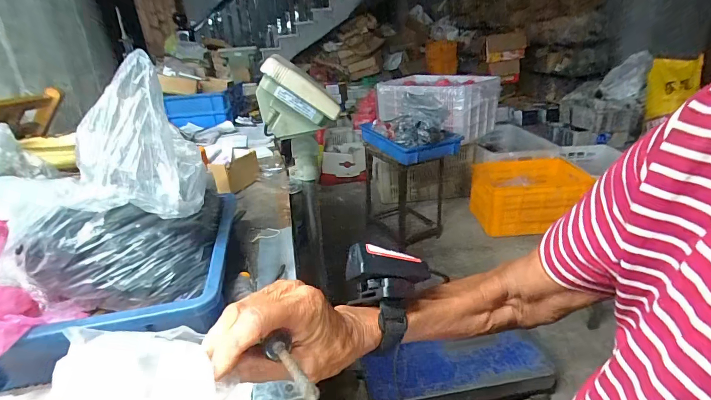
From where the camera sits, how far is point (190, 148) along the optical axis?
1.511ft

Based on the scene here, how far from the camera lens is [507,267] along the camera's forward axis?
362mm

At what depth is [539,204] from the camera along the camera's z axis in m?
1.722

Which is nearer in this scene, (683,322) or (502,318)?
(683,322)

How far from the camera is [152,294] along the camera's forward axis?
0.412 metres

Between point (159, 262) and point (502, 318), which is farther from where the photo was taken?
point (159, 262)

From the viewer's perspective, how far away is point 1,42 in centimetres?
106.0

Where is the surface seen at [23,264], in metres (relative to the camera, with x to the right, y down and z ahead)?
(-0.347, 0.068, 0.379)

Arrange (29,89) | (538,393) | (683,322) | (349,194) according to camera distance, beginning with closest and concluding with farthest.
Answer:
1. (683,322)
2. (538,393)
3. (29,89)
4. (349,194)

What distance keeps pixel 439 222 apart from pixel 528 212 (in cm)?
41.7

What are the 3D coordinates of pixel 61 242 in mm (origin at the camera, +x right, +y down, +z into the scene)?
(-307, 45, 379)

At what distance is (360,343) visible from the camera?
0.270m

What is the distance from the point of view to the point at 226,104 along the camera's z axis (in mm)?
1406

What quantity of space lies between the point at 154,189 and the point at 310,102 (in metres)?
0.333

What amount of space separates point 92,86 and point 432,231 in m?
1.516

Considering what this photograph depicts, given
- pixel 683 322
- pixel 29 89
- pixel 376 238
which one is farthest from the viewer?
pixel 376 238

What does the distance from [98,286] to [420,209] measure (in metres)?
1.902

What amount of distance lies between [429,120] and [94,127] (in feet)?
3.817

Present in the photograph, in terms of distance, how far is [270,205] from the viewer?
73.4 cm

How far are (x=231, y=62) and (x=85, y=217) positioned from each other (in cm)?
224.1

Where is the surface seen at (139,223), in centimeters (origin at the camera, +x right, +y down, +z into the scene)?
(-24.8, 2.8, 41.7)

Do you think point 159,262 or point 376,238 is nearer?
point 159,262

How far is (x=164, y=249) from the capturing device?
0.422 metres
